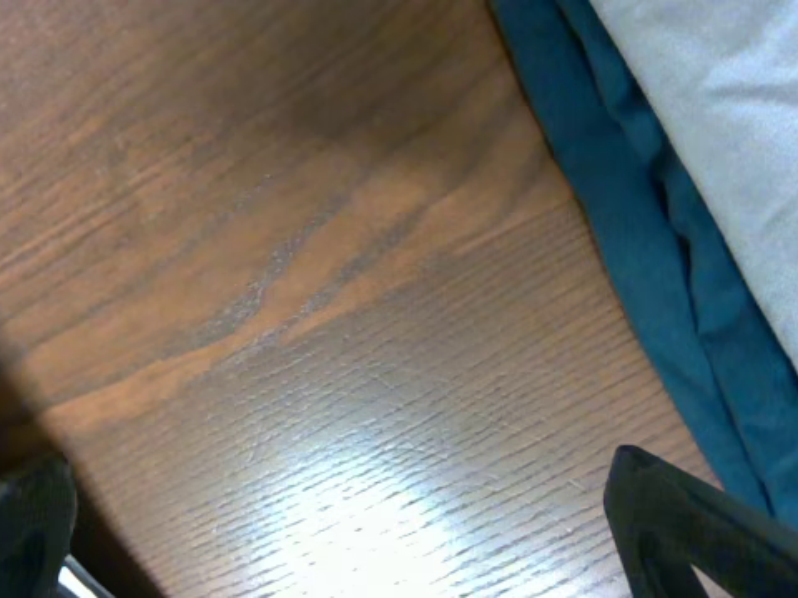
| claw tip to the navy cloth at <640, 249> distance | 0.159 m. |
